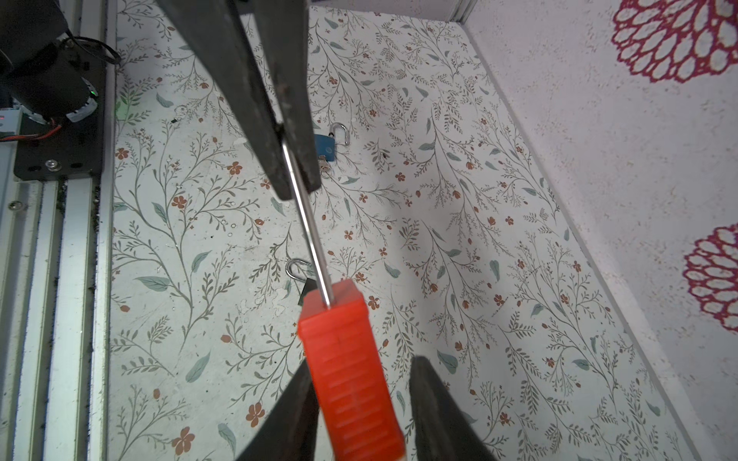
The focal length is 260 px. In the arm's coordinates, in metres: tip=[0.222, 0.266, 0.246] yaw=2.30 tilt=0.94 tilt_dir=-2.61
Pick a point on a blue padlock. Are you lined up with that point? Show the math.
Blue padlock: pixel (325, 144)
Going straight down, the gripper lands at: (363, 370)
Offset right in the picture ≈ -0.002 m
Offset up in the picture ≈ 0.277 m
Picture right, in the arm's axes = (cos(yaw), sin(yaw)) = (cos(2.30), sin(2.30)) = (-0.666, 0.746)
Picture up, in the arm's axes = (-sin(yaw), cos(yaw)) = (-0.746, -0.666)
Move = offset right × picture right + offset up × picture up = -0.002 × (-0.666, 0.746) + 0.277 × (-0.746, -0.666) = (-0.205, -0.186) m
Goal = tip + move = (0.222, 0.266) + (-0.205, -0.186) = (0.017, 0.080) m
Length of the move = √((-0.205)² + (-0.186)²) = 0.277 m
Lined up (within 0.02 m)? 0.277 ≥ 0.02, so no
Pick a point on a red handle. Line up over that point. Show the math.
Red handle: pixel (351, 359)
Going straight down, the gripper lands at: (363, 370)
Offset right in the picture ≈ -0.010 m
Offset up in the picture ≈ 0.004 m
Picture right, in the arm's axes = (cos(yaw), sin(yaw)) = (cos(2.30), sin(2.30)) = (-0.666, 0.746)
Picture up, in the arm's axes = (-sin(yaw), cos(yaw)) = (-0.746, -0.666)
Move = offset right × picture right + offset up × picture up = -0.010 × (-0.666, 0.746) + 0.004 × (-0.746, -0.666) = (0.004, -0.010) m
Goal = tip + move = (0.222, 0.266) + (0.004, -0.010) = (0.226, 0.256) m
Length of the move = √(0.004² + (-0.010)²) = 0.011 m
Already lined up (within 0.02 m)? 0.011 < 0.02, so yes
